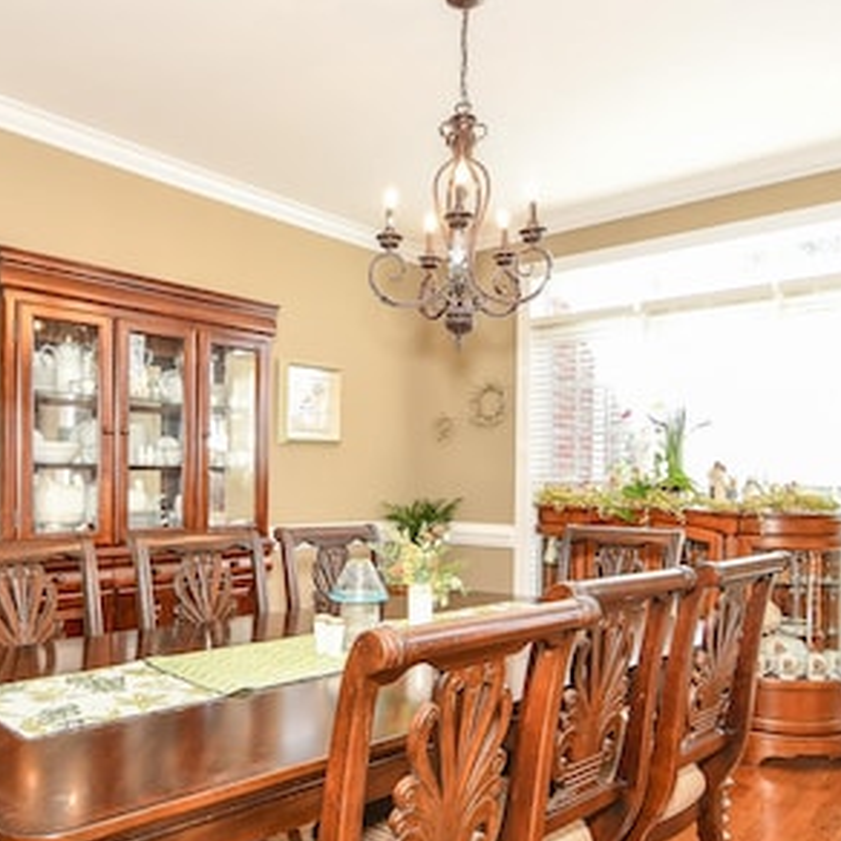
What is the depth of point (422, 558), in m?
2.453
